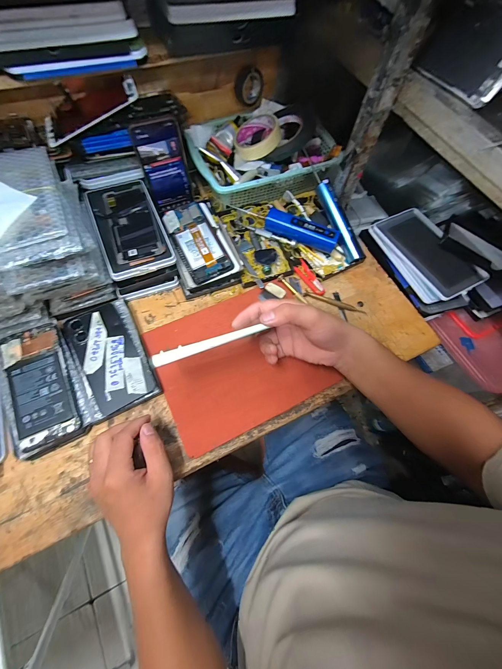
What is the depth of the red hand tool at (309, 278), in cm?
48.3
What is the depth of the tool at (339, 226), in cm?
49.3
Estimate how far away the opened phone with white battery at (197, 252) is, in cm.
47.5
